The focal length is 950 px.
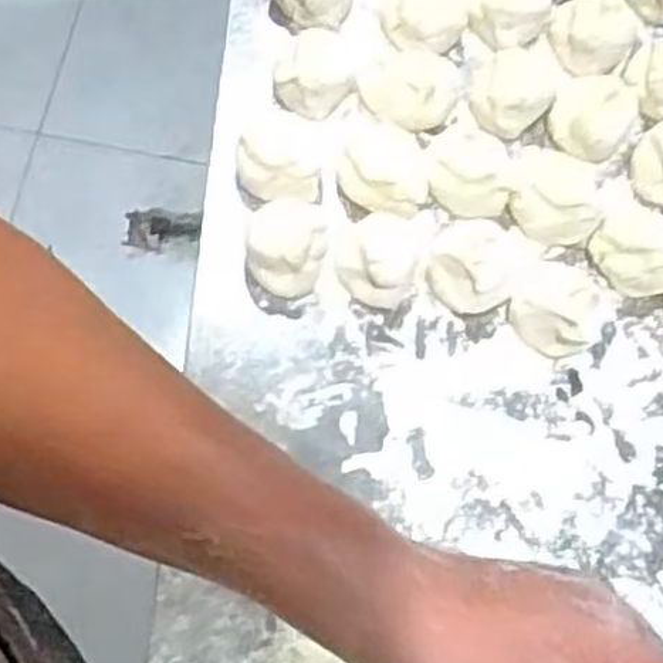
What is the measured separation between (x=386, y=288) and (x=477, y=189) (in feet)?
0.267

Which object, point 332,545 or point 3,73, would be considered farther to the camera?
point 3,73

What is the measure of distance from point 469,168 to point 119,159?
0.890 metres

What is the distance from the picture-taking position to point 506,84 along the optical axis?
1.809 ft

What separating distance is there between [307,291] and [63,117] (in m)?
0.938

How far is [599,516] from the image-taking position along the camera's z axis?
49.2cm

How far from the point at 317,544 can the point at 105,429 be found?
7.6cm

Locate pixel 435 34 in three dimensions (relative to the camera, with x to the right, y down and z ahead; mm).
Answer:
(60, -172, 552)

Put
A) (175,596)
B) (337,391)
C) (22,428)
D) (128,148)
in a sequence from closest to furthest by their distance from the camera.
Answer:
(22,428) < (175,596) < (337,391) < (128,148)

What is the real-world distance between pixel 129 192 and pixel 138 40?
0.254m

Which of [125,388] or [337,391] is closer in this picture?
[125,388]

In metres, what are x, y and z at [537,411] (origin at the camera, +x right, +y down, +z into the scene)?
(0.109, 0.042, 0.511)

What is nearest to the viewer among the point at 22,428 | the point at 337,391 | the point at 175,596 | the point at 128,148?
the point at 22,428

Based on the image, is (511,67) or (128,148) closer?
(511,67)

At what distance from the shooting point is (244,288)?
0.522 m

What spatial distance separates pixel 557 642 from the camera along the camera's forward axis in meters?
0.305

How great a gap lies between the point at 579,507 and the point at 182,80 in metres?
1.047

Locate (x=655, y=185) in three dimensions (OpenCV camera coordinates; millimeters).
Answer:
(182, -82, 542)

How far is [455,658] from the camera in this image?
30.1 centimetres

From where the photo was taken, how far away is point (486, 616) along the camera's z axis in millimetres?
308

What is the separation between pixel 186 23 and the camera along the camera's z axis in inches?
54.98

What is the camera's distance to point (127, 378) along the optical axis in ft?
0.989

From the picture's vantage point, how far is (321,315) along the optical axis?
1.695 feet
